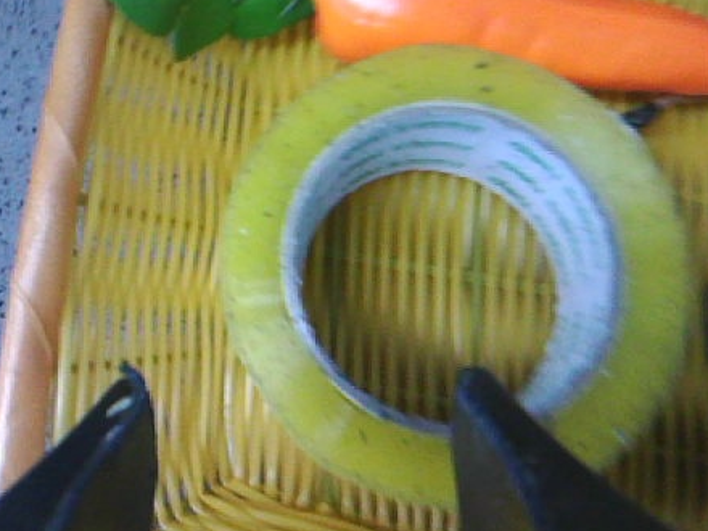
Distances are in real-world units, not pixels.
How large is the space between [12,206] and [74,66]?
7.9cm

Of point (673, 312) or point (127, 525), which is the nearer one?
point (127, 525)

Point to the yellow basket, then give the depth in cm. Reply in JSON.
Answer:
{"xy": [81, 168], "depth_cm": 19.5}

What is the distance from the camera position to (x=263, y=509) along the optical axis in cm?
21.9

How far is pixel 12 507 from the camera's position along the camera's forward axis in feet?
0.261

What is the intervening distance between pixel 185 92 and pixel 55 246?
67 mm

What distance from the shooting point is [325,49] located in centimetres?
24.7

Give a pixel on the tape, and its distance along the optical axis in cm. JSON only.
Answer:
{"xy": [451, 271], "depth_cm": 24.5}

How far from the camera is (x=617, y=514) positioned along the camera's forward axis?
0.081 m

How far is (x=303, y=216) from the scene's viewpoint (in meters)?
0.199

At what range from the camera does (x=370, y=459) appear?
18.4 centimetres

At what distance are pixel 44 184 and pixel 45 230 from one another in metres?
0.012

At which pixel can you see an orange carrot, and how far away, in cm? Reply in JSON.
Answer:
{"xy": [547, 16], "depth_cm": 23.1}

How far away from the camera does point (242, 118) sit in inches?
9.89

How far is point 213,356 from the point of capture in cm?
23.2

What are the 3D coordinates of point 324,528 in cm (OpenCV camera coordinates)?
(-0.8, 7.0, 21.7)

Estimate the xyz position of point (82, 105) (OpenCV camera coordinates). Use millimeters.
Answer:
(-70, -41, 196)

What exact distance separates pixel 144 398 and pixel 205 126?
5.82 inches

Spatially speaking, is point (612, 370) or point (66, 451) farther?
point (612, 370)

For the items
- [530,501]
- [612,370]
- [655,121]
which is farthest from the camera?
[655,121]
